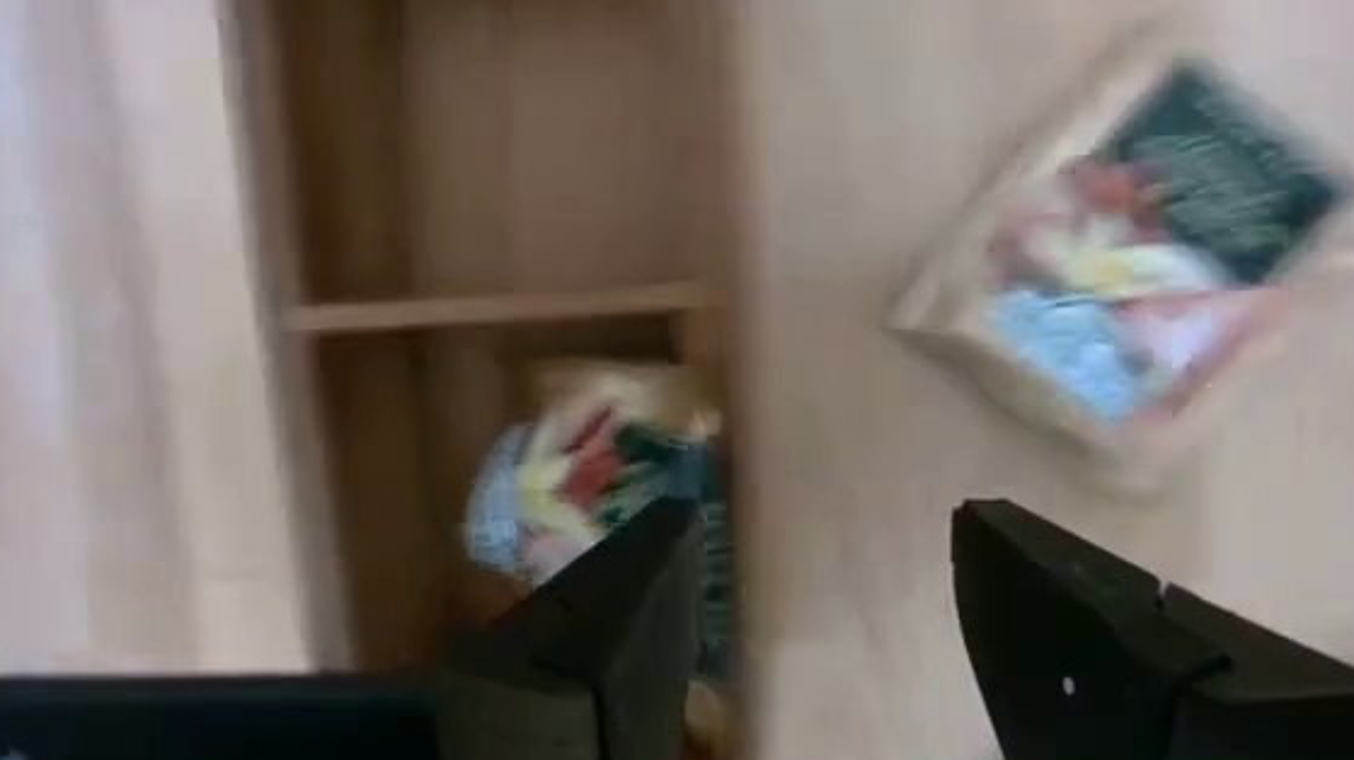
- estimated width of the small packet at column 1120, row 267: 7.7 cm
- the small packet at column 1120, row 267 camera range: 15.6 cm
